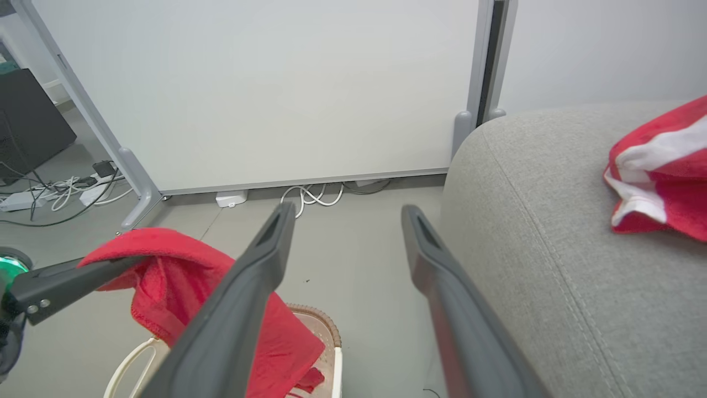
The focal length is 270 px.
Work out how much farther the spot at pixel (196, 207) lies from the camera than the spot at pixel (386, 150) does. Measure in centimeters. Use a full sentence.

Relative to the camera, the spot at pixel (196, 207) is deeper than the spot at pixel (386, 150) by 17.1 cm.

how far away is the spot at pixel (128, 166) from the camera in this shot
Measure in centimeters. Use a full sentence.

The distance between the lens and the spot at pixel (128, 166) is 78.4 cm.

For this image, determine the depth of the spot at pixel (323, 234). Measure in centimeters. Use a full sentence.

From where the picture was taken, the spot at pixel (323, 234) is about 72.8 cm away.

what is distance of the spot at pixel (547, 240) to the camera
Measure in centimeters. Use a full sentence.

The image puts the spot at pixel (547, 240) at a depth of 21.9 cm.

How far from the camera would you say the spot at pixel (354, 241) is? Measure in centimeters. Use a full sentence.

In camera coordinates, the spot at pixel (354, 241) has a depth of 69.2 cm.

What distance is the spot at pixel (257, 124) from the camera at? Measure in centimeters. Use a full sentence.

The distance between the lens and the spot at pixel (257, 124) is 70.0 cm.

